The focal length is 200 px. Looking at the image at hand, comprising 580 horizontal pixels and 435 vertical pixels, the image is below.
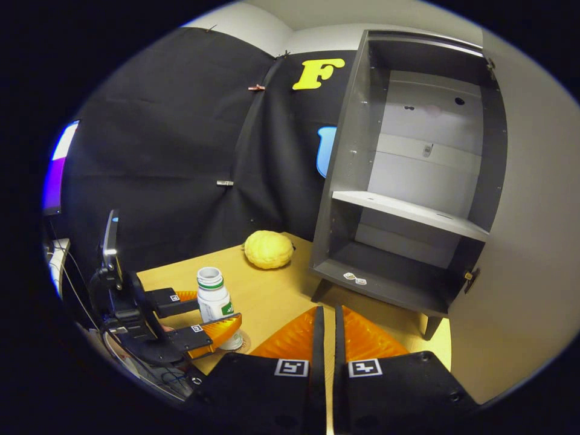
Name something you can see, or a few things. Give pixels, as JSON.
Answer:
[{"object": "cabinet door", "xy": [546, 241]}]

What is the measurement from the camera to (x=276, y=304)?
1.595 feet

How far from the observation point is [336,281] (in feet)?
1.30

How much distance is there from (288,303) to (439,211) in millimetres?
525

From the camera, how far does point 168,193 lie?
77.4 cm

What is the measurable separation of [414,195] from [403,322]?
41.9 cm

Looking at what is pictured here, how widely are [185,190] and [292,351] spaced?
0.94 metres

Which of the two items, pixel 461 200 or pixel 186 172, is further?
pixel 186 172

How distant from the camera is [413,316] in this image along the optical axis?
15.44 inches

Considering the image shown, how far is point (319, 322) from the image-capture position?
0.11 m

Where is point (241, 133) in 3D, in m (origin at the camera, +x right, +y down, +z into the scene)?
(-0.299, -0.542, 0.999)

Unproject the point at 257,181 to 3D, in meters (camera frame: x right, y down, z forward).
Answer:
(-0.182, -0.221, 1.036)

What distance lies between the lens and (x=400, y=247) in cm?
52.0

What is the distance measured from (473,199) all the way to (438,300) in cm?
33.6

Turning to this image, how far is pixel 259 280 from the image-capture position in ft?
1.91

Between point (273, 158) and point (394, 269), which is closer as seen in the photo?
point (394, 269)

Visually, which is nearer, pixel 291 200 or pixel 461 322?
pixel 461 322

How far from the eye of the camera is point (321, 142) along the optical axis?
781mm
